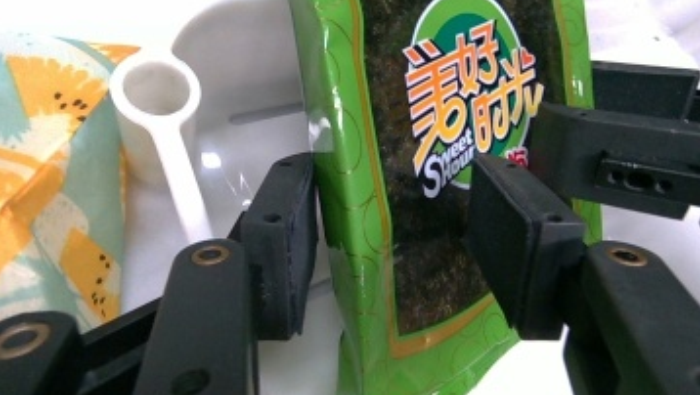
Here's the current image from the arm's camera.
- Find the depth of pixel x=333, y=2.
- around 8.8 centimeters
- Report the depth value at the tray @ x=245, y=61.
- around 11.7 centimeters
- Would you say the packet @ x=421, y=79 sits under 4 centimeters away from the camera?
- no
- Do you think pixel x=521, y=214 or pixel x=188, y=57 is closer to the camera?
- pixel x=521, y=214
- How far off is the white plastic scoop @ x=161, y=108 from whoever took this picture?
- around 9.1 centimeters
